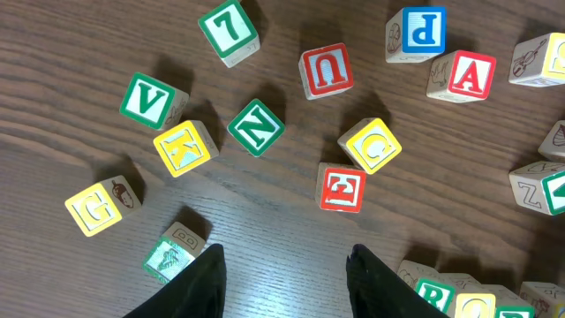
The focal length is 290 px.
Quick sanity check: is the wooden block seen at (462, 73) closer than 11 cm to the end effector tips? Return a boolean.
false
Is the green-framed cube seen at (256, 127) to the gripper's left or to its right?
left
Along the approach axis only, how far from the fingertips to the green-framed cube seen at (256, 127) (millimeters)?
113 mm
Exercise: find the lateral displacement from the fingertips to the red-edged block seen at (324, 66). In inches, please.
right 1.1 in
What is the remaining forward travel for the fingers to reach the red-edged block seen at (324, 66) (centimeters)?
12.8 cm
